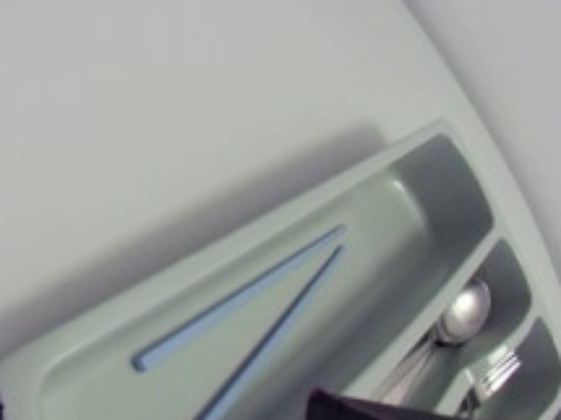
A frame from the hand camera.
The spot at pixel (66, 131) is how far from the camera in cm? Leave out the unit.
26.4
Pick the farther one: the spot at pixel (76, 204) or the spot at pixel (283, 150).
spot at pixel (283, 150)
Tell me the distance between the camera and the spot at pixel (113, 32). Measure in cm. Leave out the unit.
31.6
